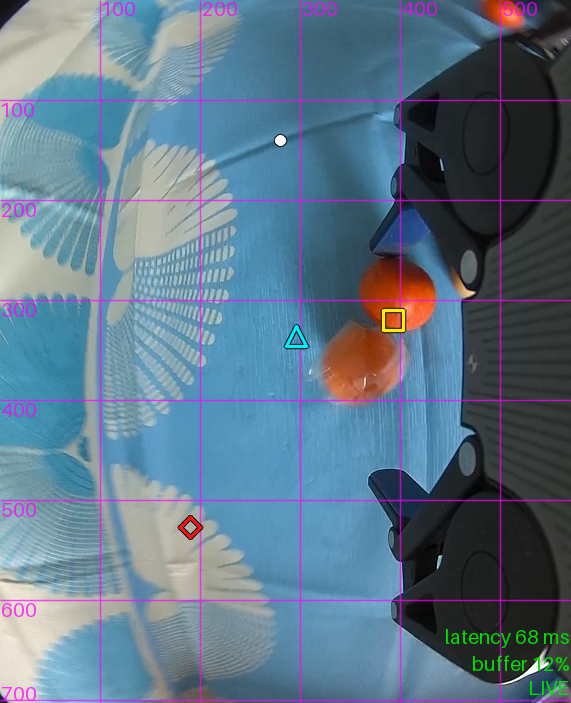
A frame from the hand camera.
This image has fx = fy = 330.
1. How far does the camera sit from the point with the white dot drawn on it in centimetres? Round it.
20 cm.
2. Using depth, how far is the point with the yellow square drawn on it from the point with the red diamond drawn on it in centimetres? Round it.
21 cm.
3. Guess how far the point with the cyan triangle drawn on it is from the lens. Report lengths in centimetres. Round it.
19 cm.
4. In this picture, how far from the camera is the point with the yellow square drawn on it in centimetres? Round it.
14 cm.
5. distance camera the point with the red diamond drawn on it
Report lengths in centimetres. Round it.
23 cm.
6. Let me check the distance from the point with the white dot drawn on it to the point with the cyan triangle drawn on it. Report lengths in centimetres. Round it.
14 cm.
